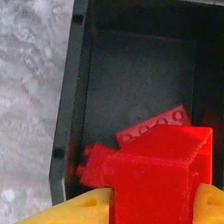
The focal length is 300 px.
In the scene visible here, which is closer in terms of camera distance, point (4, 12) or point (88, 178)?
point (88, 178)

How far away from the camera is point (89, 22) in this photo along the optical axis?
224 mm

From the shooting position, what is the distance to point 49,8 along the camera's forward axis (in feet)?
0.93

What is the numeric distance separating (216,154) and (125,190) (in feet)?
0.48

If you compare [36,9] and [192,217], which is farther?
[36,9]

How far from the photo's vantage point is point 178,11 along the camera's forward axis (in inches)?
8.79

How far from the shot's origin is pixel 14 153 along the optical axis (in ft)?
0.88

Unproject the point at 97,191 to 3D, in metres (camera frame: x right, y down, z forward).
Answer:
(-0.004, 0.023, 0.089)

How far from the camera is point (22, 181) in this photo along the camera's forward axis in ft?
0.87

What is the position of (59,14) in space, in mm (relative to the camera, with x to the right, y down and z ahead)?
(-49, -92, 282)

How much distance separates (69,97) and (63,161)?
0.04 metres

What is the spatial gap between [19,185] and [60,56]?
0.390ft

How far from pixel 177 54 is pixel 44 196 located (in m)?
0.17

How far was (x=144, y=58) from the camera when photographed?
276 millimetres

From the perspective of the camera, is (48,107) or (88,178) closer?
(88,178)

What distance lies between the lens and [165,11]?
0.23 m

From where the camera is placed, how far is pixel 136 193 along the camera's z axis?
80mm
